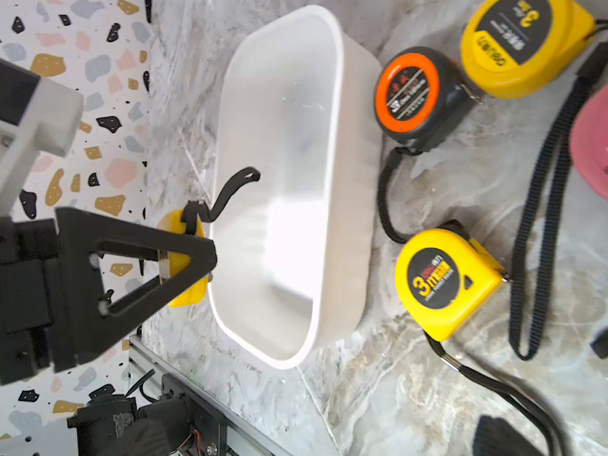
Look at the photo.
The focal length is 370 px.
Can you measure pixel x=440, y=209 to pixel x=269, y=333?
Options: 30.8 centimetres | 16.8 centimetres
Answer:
16.8 centimetres
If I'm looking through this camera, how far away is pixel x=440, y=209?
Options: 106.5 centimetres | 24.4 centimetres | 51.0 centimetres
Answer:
24.4 centimetres
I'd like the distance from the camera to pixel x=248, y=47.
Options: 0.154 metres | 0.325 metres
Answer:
0.325 metres
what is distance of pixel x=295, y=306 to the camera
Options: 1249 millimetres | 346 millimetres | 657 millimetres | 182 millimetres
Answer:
346 millimetres
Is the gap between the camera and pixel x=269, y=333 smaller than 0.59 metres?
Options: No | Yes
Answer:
Yes
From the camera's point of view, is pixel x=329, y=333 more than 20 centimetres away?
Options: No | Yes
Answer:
Yes
